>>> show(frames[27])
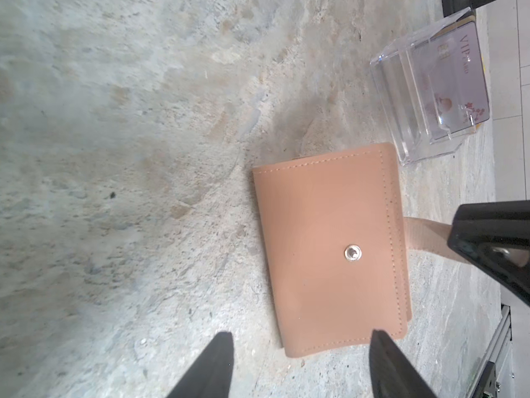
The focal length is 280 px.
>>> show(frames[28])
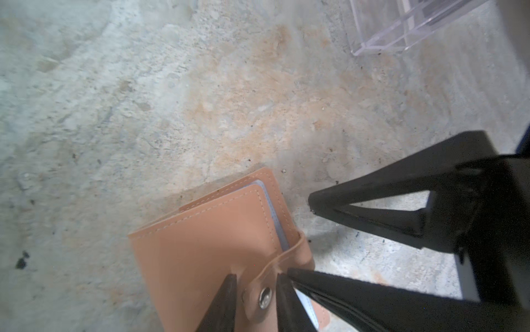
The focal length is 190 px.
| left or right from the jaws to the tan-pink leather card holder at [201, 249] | left |
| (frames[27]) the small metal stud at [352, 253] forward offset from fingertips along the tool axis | 6.2 cm |
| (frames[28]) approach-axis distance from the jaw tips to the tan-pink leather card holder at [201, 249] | 1.4 cm |
